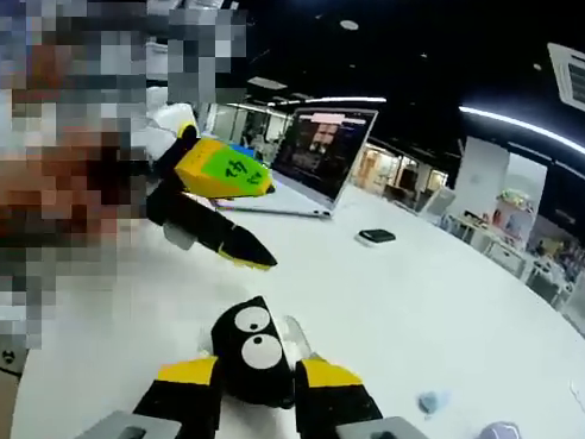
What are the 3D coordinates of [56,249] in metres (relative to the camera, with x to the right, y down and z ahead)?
(-0.240, 0.025, 0.170)

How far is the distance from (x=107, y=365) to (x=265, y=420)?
99 millimetres

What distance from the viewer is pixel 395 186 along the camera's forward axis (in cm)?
522.0

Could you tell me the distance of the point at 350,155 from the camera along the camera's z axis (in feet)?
1.727

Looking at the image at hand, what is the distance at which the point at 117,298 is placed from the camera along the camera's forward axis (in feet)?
0.502

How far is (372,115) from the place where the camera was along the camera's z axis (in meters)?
0.498

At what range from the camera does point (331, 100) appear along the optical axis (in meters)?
4.956

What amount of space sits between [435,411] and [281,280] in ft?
0.644

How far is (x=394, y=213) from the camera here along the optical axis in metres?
0.922

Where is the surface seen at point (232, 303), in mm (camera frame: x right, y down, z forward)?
(-49, 70, 196)

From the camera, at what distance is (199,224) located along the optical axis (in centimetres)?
19.0

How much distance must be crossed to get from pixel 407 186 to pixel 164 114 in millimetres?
5732

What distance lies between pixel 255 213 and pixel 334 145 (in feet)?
0.891

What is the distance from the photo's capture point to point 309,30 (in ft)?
9.001

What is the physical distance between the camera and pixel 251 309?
12.2 cm

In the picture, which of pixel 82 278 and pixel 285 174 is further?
pixel 285 174

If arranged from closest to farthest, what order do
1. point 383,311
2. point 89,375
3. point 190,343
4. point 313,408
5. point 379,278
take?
point 313,408 → point 89,375 → point 190,343 → point 383,311 → point 379,278

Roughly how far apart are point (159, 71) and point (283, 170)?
1493 mm

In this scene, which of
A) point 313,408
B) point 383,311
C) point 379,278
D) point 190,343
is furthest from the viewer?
point 379,278

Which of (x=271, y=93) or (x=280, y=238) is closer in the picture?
(x=280, y=238)

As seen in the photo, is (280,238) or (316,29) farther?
(316,29)

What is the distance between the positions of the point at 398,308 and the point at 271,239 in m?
0.192

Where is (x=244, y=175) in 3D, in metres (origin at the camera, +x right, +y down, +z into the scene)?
(-0.025, -0.023, 0.129)
